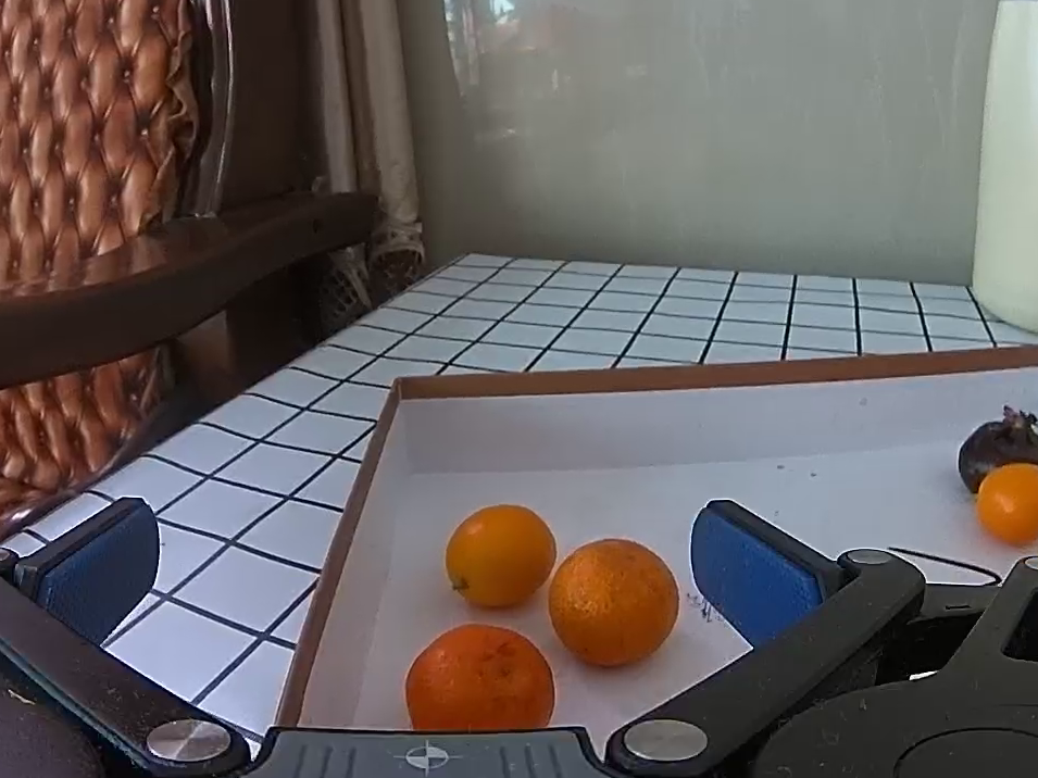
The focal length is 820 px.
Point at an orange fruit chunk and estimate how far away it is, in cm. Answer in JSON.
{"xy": [503, 548], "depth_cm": 25.7}
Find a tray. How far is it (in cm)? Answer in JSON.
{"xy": [841, 450], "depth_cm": 33.4}
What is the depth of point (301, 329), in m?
0.68
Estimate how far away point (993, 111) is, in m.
0.44
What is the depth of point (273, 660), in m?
0.25
